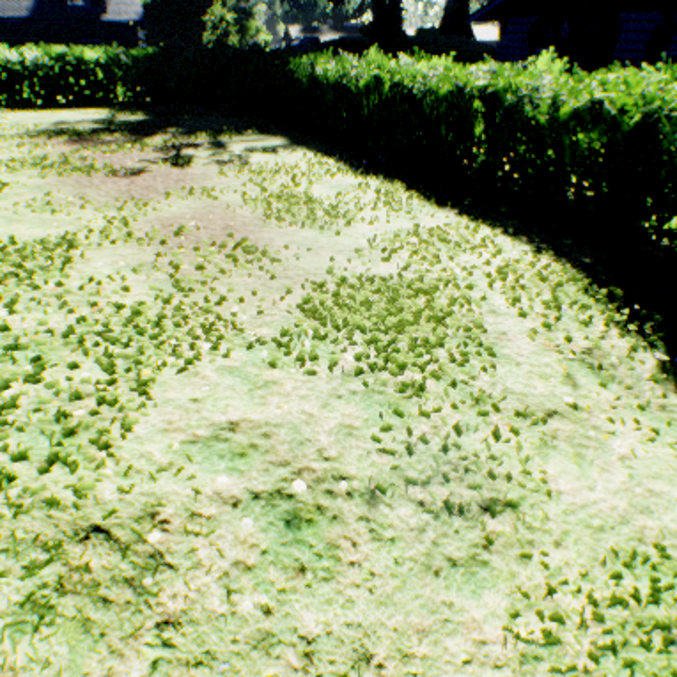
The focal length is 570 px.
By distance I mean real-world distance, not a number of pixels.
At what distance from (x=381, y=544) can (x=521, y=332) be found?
10.8 ft

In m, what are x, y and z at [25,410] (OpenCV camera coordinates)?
(-2.52, 0.59, 4.73)

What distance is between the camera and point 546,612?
12.9 feet

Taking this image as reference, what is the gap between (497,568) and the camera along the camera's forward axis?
411 centimetres

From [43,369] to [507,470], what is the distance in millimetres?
4187

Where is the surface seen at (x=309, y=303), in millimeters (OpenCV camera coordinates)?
(-316, -388, 6491)

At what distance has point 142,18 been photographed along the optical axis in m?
34.0

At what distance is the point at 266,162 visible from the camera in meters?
14.1

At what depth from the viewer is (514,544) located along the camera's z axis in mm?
4247

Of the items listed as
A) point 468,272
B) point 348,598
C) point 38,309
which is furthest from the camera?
point 468,272

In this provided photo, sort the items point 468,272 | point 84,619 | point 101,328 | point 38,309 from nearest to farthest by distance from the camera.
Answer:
point 84,619 < point 101,328 < point 38,309 < point 468,272

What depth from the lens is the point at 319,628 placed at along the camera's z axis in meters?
3.64

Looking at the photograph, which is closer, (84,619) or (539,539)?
(84,619)

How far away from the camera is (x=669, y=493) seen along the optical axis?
15.7 ft

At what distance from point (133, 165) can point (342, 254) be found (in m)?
8.68

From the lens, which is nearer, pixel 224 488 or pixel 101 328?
pixel 224 488

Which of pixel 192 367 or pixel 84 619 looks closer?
pixel 84 619

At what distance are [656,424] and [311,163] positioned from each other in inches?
423

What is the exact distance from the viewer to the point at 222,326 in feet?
19.8

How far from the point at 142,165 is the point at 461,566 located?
43.4 ft

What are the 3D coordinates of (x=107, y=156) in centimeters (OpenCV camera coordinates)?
(-600, -474, 1521)

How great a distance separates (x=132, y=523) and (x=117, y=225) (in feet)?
22.8

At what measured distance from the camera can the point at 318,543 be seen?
3978mm
